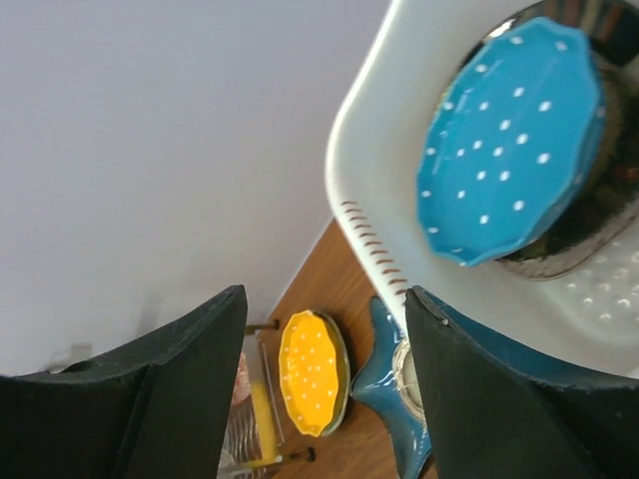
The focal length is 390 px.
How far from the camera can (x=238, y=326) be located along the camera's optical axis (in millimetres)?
135

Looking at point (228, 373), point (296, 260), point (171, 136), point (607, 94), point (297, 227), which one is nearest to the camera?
point (228, 373)

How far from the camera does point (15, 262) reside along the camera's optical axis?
567 millimetres

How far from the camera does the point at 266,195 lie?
60.2 cm

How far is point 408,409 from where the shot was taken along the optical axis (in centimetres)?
47.0

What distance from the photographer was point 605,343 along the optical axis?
0.313 meters

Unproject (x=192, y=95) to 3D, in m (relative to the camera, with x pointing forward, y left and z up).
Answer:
(0.451, 0.156, 0.174)

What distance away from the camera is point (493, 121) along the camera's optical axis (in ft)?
1.096

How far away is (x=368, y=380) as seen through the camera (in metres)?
0.512

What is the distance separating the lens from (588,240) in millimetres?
275

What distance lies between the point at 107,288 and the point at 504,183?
642 mm

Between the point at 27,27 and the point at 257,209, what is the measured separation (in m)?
0.341

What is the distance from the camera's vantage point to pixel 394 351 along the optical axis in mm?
495

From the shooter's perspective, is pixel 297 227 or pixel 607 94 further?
pixel 297 227

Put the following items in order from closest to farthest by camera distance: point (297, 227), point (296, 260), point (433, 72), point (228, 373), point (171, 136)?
point (228, 373)
point (433, 72)
point (171, 136)
point (297, 227)
point (296, 260)

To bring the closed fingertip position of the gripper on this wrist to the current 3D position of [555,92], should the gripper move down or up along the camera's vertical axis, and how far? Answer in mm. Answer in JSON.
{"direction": "up", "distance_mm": 125}

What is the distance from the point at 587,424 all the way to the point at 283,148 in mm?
527

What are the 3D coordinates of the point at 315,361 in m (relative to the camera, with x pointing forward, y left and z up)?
(0.642, 0.020, -0.190)

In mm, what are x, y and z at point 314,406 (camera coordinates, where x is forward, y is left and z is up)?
(631, 22, -259)

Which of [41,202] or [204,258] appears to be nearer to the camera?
[41,202]

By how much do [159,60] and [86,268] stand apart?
37.2 centimetres

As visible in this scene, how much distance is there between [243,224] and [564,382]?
602 mm

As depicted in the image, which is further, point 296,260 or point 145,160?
point 296,260

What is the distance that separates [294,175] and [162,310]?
39.7 centimetres

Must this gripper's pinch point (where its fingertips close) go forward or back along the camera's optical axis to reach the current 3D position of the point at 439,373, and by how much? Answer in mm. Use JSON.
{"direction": "back", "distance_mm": 44}

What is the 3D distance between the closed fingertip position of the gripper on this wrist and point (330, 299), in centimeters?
52.0

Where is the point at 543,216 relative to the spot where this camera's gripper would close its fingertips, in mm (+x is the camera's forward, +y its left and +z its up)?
(110, -145, 38)
